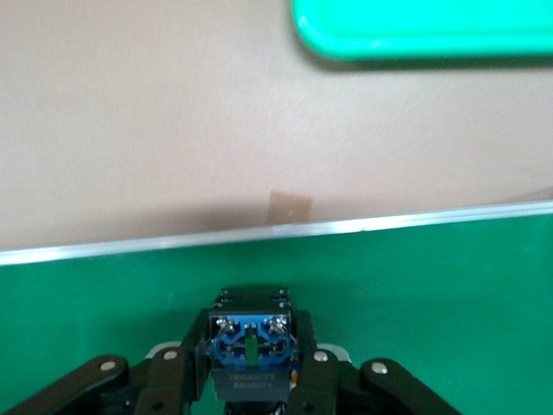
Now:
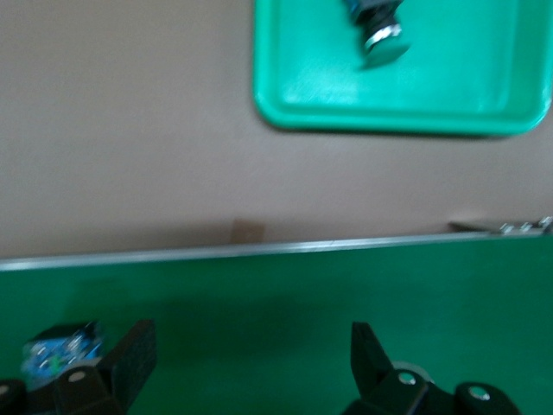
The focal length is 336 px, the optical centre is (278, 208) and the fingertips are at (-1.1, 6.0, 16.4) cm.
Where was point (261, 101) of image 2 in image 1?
[305, 25]
